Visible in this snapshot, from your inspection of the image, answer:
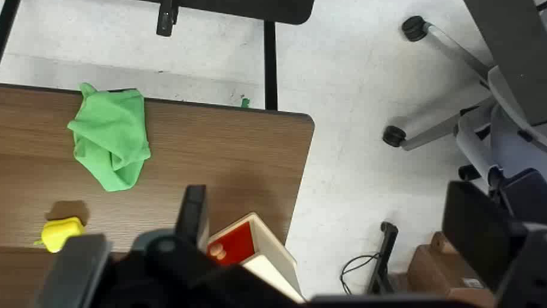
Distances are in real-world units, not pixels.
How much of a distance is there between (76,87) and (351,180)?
957 mm

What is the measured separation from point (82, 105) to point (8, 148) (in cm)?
14.6

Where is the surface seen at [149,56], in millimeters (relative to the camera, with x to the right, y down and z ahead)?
(-370, -292, 1296)

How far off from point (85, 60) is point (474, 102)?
4.022ft

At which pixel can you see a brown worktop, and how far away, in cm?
[15, 185], 66.2 cm

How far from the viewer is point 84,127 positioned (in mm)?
575

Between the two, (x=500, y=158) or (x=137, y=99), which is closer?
(x=137, y=99)

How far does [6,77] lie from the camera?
1.271 metres

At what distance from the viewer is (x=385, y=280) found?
173.1 cm

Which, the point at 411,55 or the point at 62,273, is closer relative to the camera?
the point at 62,273

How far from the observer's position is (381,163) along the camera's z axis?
1542mm

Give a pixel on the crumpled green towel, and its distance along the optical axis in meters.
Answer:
(110,138), 0.577 meters

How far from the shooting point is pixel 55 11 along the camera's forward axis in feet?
3.927

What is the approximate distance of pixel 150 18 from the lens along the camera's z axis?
1.240m

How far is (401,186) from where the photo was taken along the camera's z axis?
1.601 meters

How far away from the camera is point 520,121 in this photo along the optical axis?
0.888 m

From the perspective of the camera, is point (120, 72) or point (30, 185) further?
point (120, 72)

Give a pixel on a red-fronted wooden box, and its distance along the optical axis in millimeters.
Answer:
(268, 258), 611 millimeters

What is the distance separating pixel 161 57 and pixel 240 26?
253mm

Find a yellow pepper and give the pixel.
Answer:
(61, 233)

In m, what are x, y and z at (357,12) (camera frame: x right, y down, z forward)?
(0.238, -0.406, 1.266)
